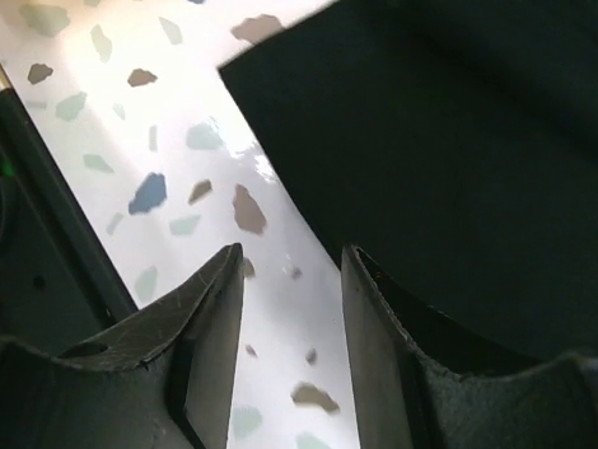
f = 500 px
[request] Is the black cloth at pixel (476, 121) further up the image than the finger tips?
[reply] Yes.
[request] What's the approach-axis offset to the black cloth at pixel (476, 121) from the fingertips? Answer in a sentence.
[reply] Along where the gripper points, the separation between its tips and the black cloth is 5.8 centimeters.
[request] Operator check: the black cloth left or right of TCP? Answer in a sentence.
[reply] The lateral correction needed for the black cloth is to the right.
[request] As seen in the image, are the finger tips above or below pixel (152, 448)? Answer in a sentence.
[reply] The finger tips appear above pixel (152, 448) in the image.
